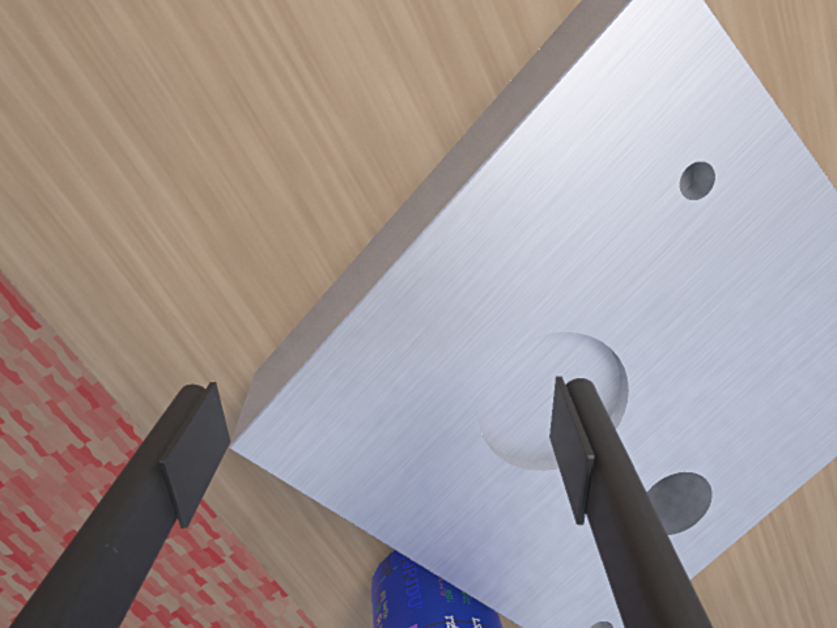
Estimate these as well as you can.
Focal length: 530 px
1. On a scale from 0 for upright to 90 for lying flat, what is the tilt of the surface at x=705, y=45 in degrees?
roughly 90 degrees
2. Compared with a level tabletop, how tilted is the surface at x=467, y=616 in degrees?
roughly 90 degrees
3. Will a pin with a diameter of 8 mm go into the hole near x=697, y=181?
yes
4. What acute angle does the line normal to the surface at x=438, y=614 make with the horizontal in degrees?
roughly 0 degrees
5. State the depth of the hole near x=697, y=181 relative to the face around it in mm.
roughly 10 mm
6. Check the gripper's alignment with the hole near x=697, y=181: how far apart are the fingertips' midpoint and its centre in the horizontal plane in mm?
roughly 99 mm
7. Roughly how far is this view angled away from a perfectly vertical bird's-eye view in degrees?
roughly 21 degrees
